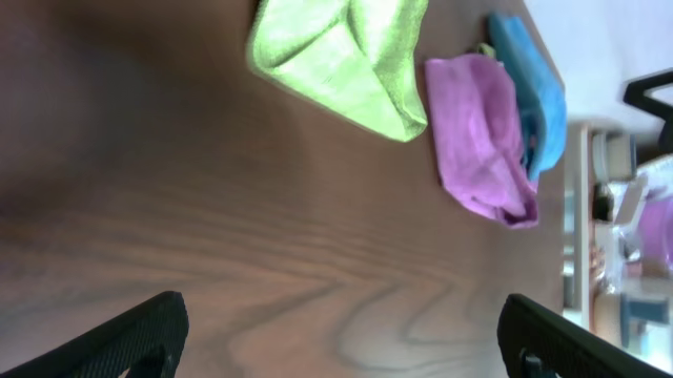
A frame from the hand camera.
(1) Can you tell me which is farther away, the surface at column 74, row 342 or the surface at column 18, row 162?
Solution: The surface at column 18, row 162.
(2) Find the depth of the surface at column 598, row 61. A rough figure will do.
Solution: 86cm.
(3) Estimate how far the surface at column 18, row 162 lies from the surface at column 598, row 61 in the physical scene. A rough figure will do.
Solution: 112cm.
